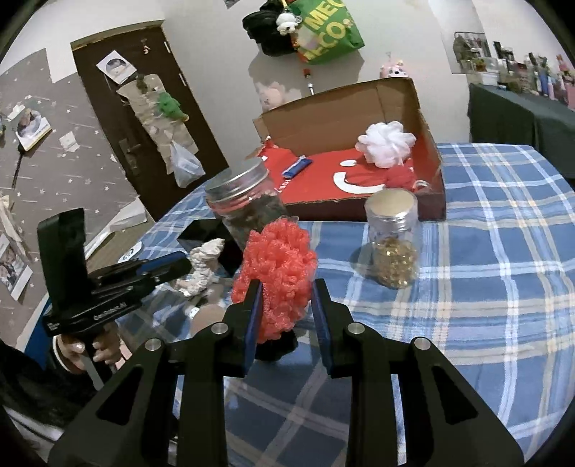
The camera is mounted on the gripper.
[request] Tell me the distance between the camera and the point at x=382, y=291.
[reply] 17.8 cm
[request] The point at x=278, y=92: less than 70 cm from camera? Write 1 for yes and 0 for no.
[reply] 0
[request] Quick one: depth of the point at x=130, y=171?
[reply] 110.5 cm
[request] Let me check the distance from the point at x=161, y=58 to the point at x=130, y=171.
[reply] 98.2 cm
[request] need distance the point at x=243, y=316 to the point at x=382, y=291
[reply] 14.2 cm
